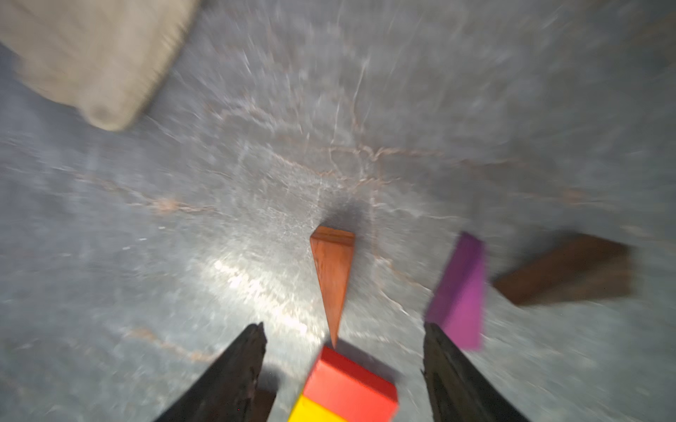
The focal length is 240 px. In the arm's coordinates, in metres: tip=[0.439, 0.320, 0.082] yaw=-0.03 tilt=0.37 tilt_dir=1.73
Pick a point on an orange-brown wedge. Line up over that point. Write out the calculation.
Orange-brown wedge: at (332, 274)
Spot straight below the gripper: (344, 294)
Error right in the image ≈ -0.007 m
Error up in the image ≈ 0.011 m
Image right, in the arm's axes = (cos(yaw), sin(yaw)) = (cos(-0.03), sin(-0.03)) = (1.000, -0.030)
Image up, in the arm's axes = (-sin(yaw), cos(yaw)) = (0.030, 1.000)
Move = error right × image right + error up × image up = -0.007 × (1.000, -0.030) + 0.011 × (0.030, 1.000) = (-0.007, 0.011) m
New position = tip + move = (0.439, 0.320) + (-0.007, 0.011) = (0.432, 0.331) m
Length of the move = √((-0.007)² + 0.011²) = 0.013 m
Lined up before moving (within 0.02 m)? 0.013 < 0.02, so yes
